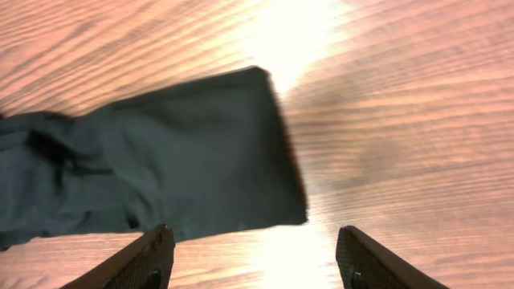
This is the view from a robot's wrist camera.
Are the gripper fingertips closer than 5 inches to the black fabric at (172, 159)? no
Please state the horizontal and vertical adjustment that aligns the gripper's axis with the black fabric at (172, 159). 3.3 inches left, then 2.0 inches down
